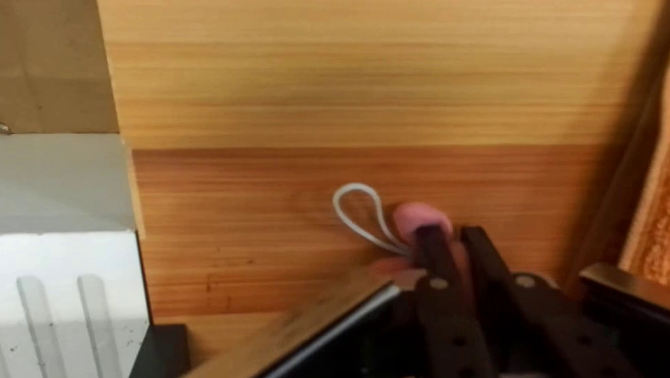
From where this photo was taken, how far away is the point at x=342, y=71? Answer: Approx. 149 mm
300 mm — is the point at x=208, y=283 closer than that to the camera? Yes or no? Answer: Yes
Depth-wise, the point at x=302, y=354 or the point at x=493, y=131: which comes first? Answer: The point at x=302, y=354
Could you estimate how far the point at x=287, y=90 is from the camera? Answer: Approx. 151 mm
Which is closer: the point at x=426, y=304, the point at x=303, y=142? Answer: The point at x=426, y=304
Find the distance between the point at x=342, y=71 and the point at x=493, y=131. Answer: Approx. 50 mm
